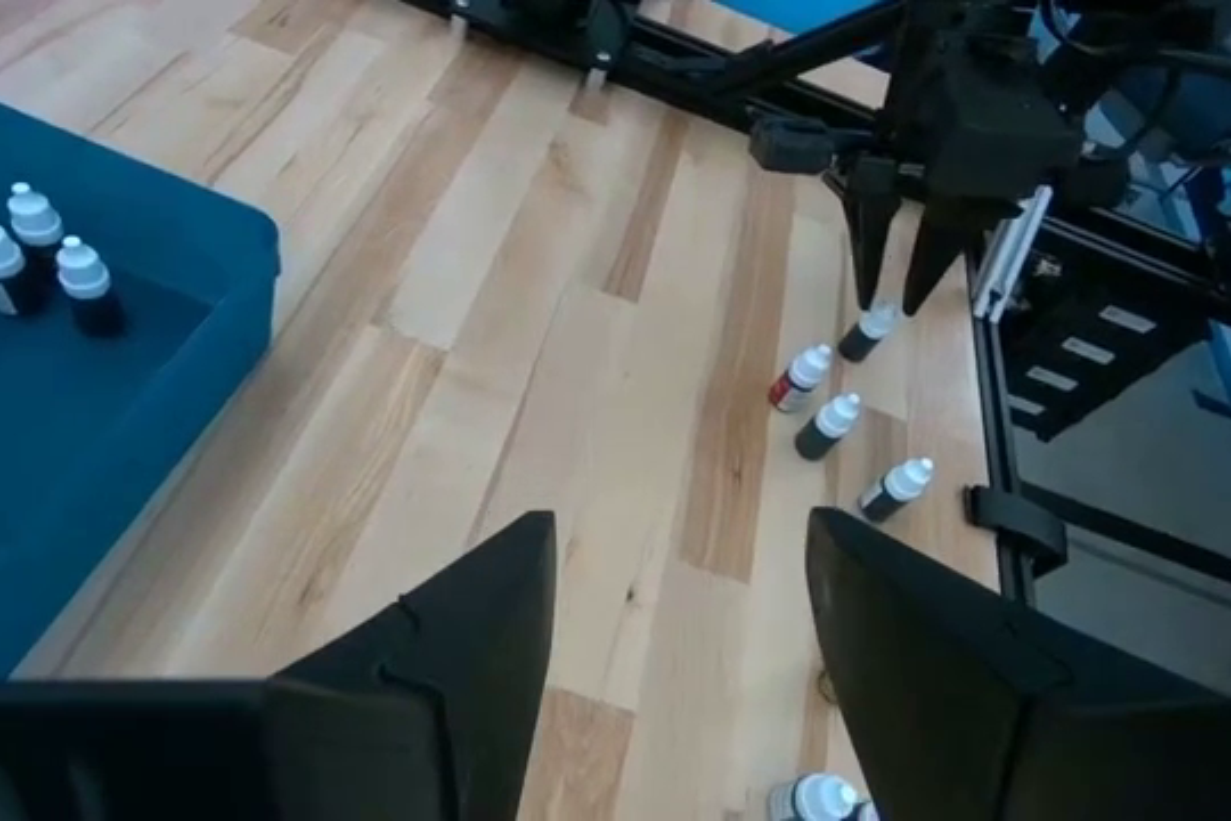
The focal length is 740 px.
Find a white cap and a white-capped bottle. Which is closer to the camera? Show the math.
White cap: pixel (35, 220), depth ≈ 31.5 cm
White-capped bottle: pixel (789, 391), depth ≈ 41.2 cm
Compare the depths: 31.5 < 41.2
Closer: white cap
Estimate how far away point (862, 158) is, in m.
0.372
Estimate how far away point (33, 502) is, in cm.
28.9
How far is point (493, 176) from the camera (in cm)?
46.8
